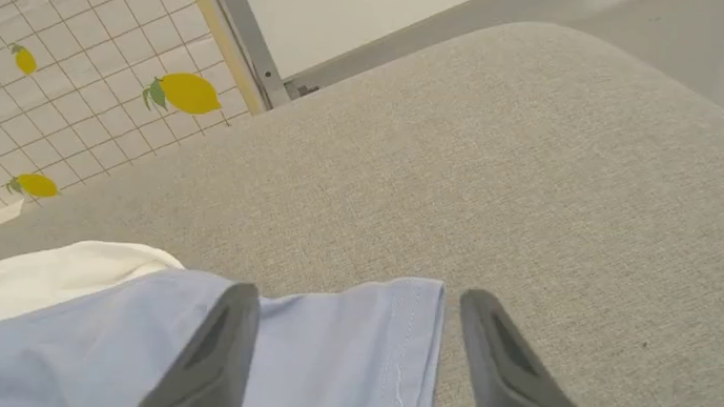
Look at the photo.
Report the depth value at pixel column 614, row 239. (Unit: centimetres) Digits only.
27.3
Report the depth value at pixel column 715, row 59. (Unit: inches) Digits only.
37.3
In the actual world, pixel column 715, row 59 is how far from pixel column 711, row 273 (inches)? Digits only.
34.8
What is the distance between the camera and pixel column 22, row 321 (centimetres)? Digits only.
28.3
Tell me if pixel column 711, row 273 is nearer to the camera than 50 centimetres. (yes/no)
Yes.
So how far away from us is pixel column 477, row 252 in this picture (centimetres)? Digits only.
28.3
